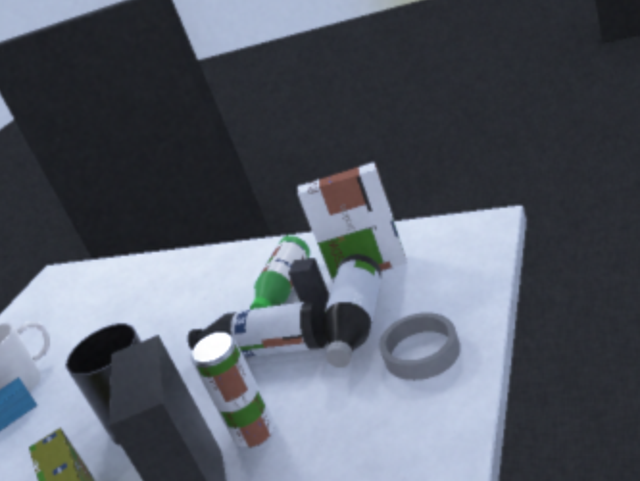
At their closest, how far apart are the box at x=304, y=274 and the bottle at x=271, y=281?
~3.4 cm.
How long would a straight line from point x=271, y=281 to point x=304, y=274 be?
~8.3 cm.
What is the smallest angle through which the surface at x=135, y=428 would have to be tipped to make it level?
~89°.
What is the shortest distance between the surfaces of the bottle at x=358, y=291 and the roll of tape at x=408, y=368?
~2.0 cm.
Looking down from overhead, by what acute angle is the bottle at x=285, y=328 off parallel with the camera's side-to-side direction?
~11°.
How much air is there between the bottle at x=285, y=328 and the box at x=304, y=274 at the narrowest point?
~2.2 cm.
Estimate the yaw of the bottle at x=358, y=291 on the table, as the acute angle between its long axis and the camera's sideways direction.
~78°.
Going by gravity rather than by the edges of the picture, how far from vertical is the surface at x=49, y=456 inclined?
~90°.
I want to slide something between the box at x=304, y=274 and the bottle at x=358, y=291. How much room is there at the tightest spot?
~1.4 cm.
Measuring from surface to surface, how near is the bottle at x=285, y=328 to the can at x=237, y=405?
~9.2 cm.
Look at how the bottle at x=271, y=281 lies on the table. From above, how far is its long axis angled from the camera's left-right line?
~72°.
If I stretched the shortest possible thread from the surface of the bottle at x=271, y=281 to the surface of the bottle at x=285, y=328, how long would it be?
~1.9 cm.
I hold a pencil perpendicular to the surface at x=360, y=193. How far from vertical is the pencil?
~90°.
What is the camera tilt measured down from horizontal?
~29°.
